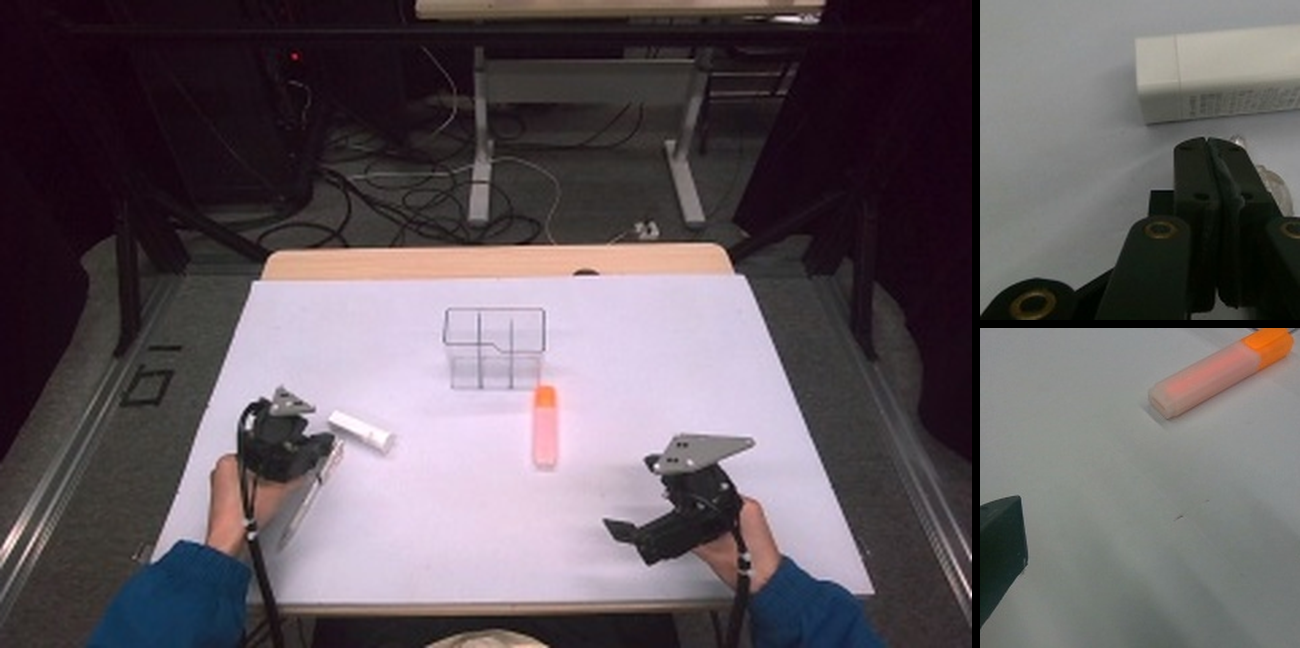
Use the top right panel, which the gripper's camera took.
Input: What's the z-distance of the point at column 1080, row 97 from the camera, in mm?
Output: The point at column 1080, row 97 lies at roughly 129 mm from the camera.
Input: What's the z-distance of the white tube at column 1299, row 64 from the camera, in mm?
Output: The white tube at column 1299, row 64 lies at roughly 101 mm from the camera.
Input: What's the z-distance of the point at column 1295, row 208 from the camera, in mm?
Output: The point at column 1295, row 208 lies at roughly 108 mm from the camera.
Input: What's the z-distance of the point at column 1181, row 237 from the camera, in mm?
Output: The point at column 1181, row 237 lies at roughly 69 mm from the camera.
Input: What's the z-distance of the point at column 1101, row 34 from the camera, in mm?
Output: The point at column 1101, row 34 lies at roughly 138 mm from the camera.
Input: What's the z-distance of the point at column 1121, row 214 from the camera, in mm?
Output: The point at column 1121, row 214 lies at roughly 113 mm from the camera.
